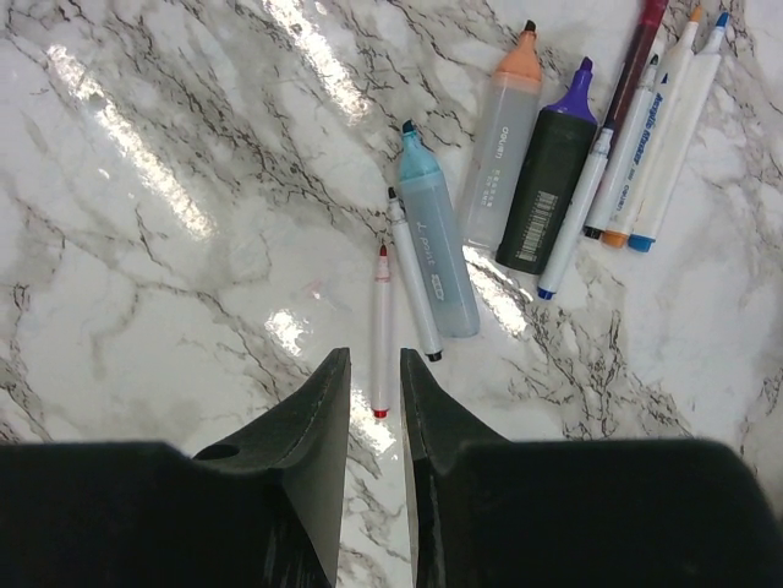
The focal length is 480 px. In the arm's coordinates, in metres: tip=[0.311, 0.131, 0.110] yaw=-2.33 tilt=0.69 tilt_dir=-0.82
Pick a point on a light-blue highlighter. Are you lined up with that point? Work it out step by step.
Light-blue highlighter: pixel (439, 251)
Going straight down, the gripper lands at: (372, 302)
Error right in the image ≈ 0.030 m
Error up in the image ≈ 0.026 m
Image right, in the arm's axes = (cos(yaw), sin(yaw)) = (cos(-2.33), sin(-2.33)) = (-0.688, -0.725)
Image up, in the arm's axes = (-sin(yaw), cos(yaw)) = (0.725, -0.688)
Move = error right * image right + error up * image up = 0.030 * (-0.688, -0.725) + 0.026 * (0.725, -0.688) = (-0.002, -0.040) m
Goal = tip + move = (0.311, 0.131) + (-0.002, -0.040) = (0.309, 0.091) m
Length of the move = sqrt((-0.002)^2 + (-0.040)^2) = 0.040 m
Lined up (within 0.02 m)? 0.040 >= 0.02, so no
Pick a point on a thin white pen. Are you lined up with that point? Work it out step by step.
Thin white pen: pixel (412, 279)
Going straight down, the gripper lands at: (372, 302)
Error right in the image ≈ 0.019 m
Error up in the image ≈ 0.012 m
Image right, in the arm's axes = (cos(yaw), sin(yaw)) = (cos(-2.33), sin(-2.33)) = (-0.688, -0.725)
Image up, in the arm's axes = (-sin(yaw), cos(yaw)) = (0.725, -0.688)
Move = error right * image right + error up * image up = 0.019 * (-0.688, -0.725) + 0.012 * (0.725, -0.688) = (-0.004, -0.022) m
Goal = tip + move = (0.311, 0.131) + (-0.004, -0.022) = (0.307, 0.109) m
Length of the move = sqrt((-0.004)^2 + (-0.022)^2) = 0.022 m
Lined up (within 0.02 m)? 0.022 >= 0.02, so no
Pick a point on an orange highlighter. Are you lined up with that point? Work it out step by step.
Orange highlighter: pixel (502, 129)
Going straight down, the gripper lands at: (372, 302)
Error right in the image ≈ 0.059 m
Error up in the image ≈ 0.081 m
Image right, in the arm's axes = (cos(yaw), sin(yaw)) = (cos(-2.33), sin(-2.33)) = (-0.688, -0.725)
Image up, in the arm's axes = (-sin(yaw), cos(yaw)) = (0.725, -0.688)
Move = error right * image right + error up * image up = 0.059 * (-0.688, -0.725) + 0.081 * (0.725, -0.688) = (0.018, -0.099) m
Goal = tip + move = (0.311, 0.131) + (0.018, -0.099) = (0.329, 0.032) m
Length of the move = sqrt(0.018^2 + (-0.099)^2) = 0.101 m
Lined up (within 0.02 m)? 0.101 >= 0.02, so no
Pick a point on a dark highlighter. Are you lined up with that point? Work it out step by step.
Dark highlighter: pixel (546, 172)
Going straight down, the gripper lands at: (372, 302)
Error right in the image ≈ 0.080 m
Error up in the image ≈ 0.062 m
Image right, in the arm's axes = (cos(yaw), sin(yaw)) = (cos(-2.33), sin(-2.33)) = (-0.688, -0.725)
Image up, in the arm's axes = (-sin(yaw), cos(yaw)) = (0.725, -0.688)
Move = error right * image right + error up * image up = 0.080 * (-0.688, -0.725) + 0.062 * (0.725, -0.688) = (-0.010, -0.101) m
Goal = tip + move = (0.311, 0.131) + (-0.010, -0.101) = (0.301, 0.030) m
Length of the move = sqrt((-0.010)^2 + (-0.101)^2) = 0.101 m
Lined up (within 0.02 m)? 0.101 >= 0.02, so no
